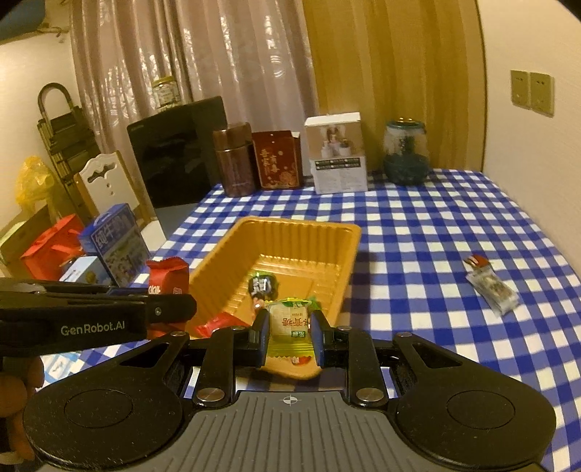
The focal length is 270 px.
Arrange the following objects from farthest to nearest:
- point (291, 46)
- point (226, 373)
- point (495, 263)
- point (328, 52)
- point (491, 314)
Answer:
point (291, 46), point (328, 52), point (495, 263), point (491, 314), point (226, 373)

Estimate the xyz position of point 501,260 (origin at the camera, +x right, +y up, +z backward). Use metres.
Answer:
(0.372, -0.016, -0.370)

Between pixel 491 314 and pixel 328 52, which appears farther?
pixel 328 52

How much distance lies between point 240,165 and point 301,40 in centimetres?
110.0

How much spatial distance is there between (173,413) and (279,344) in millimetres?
87

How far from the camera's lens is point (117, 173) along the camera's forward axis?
4.255 feet

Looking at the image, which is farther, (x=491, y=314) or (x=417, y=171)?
(x=417, y=171)

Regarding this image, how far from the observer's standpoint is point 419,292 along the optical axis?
359 mm

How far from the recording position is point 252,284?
408 mm

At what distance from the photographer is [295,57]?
124.6 cm

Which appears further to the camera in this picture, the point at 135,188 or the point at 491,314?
the point at 135,188

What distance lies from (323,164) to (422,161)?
0.258m

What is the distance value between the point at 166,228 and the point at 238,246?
2.607 ft

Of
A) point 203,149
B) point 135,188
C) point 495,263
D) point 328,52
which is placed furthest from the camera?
point 135,188

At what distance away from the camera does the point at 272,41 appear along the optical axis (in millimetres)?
1206

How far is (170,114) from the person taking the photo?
80.1 centimetres

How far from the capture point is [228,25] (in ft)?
3.819

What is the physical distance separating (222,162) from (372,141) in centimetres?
42.2

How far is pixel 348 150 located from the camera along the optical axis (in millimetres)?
602

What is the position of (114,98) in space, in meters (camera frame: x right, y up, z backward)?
(-1.294, 1.133, -1.472)

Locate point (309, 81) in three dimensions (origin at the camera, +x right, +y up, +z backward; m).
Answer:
(0.119, 0.975, -1.339)

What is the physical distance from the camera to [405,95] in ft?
1.990

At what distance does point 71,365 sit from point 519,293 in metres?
0.726
